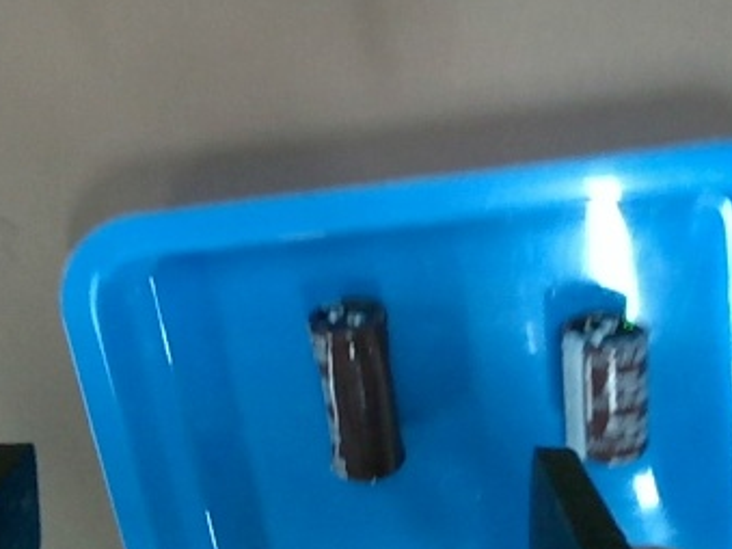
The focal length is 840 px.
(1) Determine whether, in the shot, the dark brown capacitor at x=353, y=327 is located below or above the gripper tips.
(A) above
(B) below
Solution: A
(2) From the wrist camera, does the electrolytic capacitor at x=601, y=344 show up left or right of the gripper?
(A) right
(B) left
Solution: A
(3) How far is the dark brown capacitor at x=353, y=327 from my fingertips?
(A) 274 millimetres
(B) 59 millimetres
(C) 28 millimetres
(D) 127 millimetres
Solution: D
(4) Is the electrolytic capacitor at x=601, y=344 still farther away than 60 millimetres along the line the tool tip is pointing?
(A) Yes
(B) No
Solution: A
